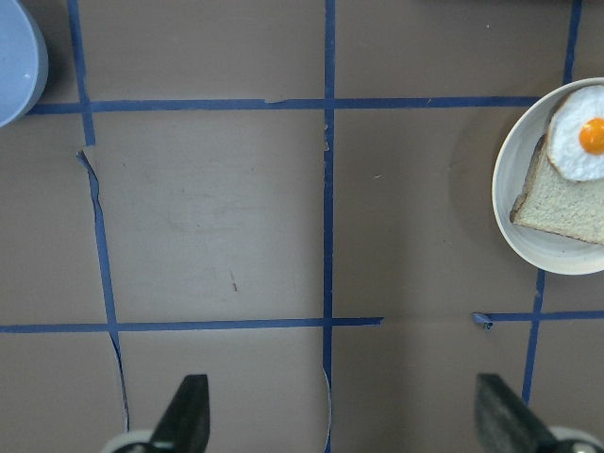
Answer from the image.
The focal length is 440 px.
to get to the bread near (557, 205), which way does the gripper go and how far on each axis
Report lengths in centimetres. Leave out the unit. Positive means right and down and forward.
(24.5, -4.8, 29.8)

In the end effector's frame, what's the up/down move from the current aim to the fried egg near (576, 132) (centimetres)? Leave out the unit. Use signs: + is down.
-12.0

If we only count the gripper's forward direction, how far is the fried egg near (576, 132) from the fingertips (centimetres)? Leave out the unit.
28.1

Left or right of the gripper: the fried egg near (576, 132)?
right

